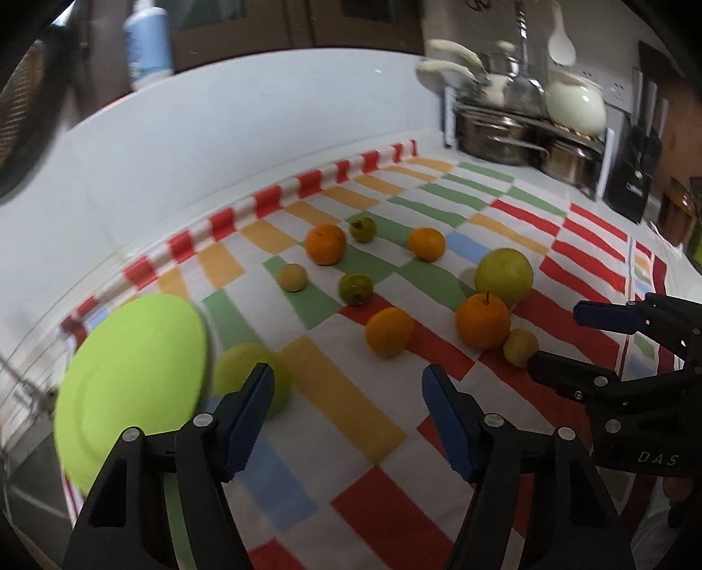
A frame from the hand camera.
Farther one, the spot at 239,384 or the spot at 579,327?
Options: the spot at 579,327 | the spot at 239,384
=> the spot at 579,327
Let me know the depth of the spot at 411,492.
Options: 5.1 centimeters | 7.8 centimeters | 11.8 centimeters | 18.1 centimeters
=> 11.8 centimeters
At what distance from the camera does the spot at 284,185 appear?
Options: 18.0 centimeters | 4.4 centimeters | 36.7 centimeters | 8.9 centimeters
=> 36.7 centimeters
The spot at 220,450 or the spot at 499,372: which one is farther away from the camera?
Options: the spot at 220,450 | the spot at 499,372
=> the spot at 499,372
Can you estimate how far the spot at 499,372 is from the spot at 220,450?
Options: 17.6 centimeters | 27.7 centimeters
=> 17.6 centimeters
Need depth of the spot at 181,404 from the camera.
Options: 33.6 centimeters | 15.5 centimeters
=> 15.5 centimeters
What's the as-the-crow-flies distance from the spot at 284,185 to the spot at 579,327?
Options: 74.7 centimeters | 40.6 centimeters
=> 40.6 centimeters
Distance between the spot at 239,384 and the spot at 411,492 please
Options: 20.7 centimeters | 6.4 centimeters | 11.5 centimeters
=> 11.5 centimeters
